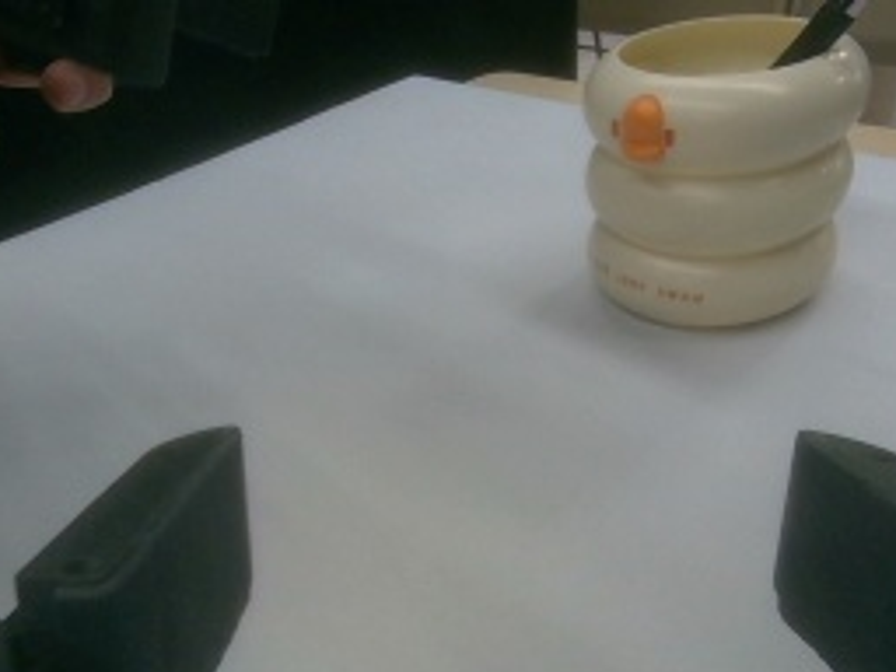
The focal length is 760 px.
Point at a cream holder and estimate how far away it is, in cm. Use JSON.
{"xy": [719, 166], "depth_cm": 26.5}
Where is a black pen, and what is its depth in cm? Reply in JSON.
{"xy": [806, 47], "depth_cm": 26.3}
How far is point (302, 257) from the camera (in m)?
0.416
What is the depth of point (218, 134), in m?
0.693
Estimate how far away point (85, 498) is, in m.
0.285
